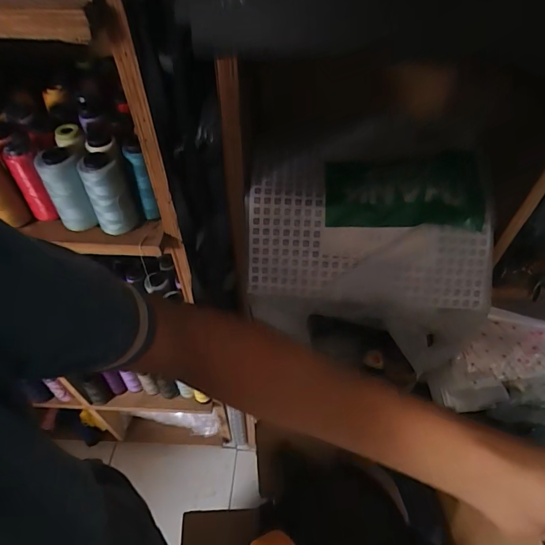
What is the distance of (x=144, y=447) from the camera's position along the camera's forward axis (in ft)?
4.171

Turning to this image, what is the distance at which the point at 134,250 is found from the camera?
557mm

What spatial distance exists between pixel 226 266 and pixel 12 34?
375 millimetres

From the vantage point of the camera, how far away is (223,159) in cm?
47.2

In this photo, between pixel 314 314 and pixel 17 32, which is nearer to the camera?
pixel 17 32

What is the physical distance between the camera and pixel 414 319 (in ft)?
1.715

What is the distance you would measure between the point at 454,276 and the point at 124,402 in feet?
2.912

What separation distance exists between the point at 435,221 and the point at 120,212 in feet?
1.312

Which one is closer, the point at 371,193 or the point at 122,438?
the point at 371,193

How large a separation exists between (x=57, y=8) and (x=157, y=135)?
14.6 centimetres

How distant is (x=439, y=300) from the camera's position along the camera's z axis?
19.96 inches

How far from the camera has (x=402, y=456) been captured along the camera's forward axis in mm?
251

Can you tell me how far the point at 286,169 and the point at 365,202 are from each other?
113 mm

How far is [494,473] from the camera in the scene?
207 mm

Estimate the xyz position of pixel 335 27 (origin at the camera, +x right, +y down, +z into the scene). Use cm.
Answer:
(4.0, -15.8, 25.8)

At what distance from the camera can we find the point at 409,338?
1.765 ft

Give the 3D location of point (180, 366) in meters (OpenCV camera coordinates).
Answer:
(-0.070, 0.072, 0.307)

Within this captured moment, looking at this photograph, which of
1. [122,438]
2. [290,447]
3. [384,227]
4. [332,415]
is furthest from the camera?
[122,438]

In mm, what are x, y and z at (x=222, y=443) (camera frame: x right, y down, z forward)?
(-162, 553, 1302)

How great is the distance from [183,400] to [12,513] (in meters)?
0.864

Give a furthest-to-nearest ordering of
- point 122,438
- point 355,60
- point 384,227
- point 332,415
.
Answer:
point 122,438 > point 384,227 > point 355,60 > point 332,415

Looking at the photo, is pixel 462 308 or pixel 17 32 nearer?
pixel 17 32

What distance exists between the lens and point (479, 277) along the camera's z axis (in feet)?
1.647
